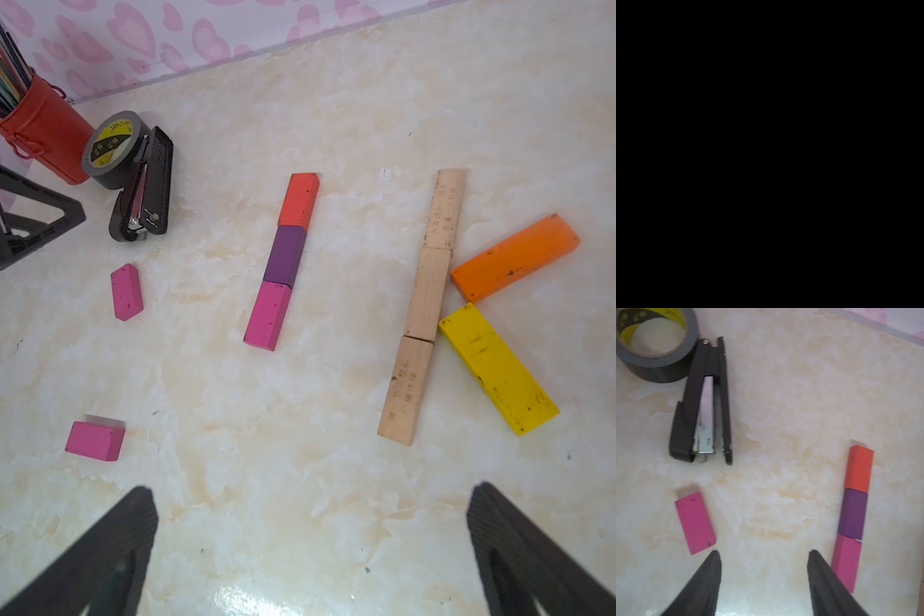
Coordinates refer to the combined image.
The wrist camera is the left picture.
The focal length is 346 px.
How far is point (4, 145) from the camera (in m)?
0.65
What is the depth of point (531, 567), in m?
0.07
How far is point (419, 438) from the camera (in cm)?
26.6
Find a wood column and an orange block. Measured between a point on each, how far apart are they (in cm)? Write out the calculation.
Wood column: at (425, 303), depth ≈ 28.3 cm
Orange block: at (514, 257), depth ≈ 27.1 cm
Gap across the image ≈ 7.4 cm
Depth gap = 28.3 - 27.1 = 1.2 cm
Straight-line distance = sqrt(gap across the image^2 + depth gap^2) = sqrt(7.4^2 + 1.2^2) = 7.5 cm
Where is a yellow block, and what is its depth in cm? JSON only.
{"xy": [497, 370], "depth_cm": 24.9}
